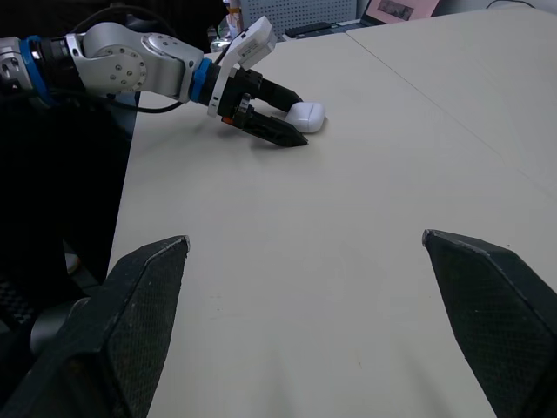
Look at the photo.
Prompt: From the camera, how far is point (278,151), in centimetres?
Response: The distance from the camera to point (278,151) is 39.4cm.

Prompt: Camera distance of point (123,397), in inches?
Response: The estimated depth of point (123,397) from the camera is 2.5in.

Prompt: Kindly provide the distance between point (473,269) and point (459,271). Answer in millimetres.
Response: The straight-line distance between point (473,269) and point (459,271) is 6mm.

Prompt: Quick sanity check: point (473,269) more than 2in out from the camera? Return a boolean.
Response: True

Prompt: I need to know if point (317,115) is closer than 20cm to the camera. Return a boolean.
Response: False

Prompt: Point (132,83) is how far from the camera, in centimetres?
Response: In this image, the depth of point (132,83) is roughly 36.1cm.

